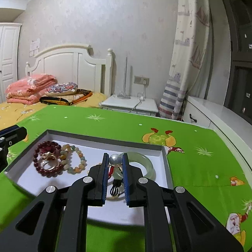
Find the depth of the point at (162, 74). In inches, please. 48.1 in.
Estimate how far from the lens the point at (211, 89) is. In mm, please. 757 mm.
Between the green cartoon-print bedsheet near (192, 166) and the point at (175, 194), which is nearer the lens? The point at (175, 194).
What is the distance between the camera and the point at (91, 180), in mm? 73 mm.
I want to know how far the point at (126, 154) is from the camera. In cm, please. 11.7 cm.
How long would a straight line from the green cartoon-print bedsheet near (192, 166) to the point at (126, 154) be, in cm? 20.6 cm.
